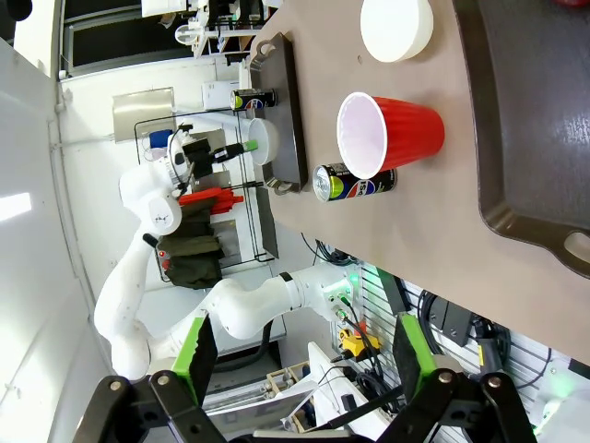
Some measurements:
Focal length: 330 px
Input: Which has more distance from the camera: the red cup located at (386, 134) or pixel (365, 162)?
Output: Pixel (365, 162).
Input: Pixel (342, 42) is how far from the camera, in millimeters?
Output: Approximately 519 mm.
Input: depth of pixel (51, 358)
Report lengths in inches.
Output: Approximately 96.5 in.
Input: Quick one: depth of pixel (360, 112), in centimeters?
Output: Approximately 38.1 cm.
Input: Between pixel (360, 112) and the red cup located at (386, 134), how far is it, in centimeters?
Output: Approximately 7.6 cm.
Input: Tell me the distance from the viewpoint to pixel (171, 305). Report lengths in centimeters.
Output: Approximately 436.6 cm.
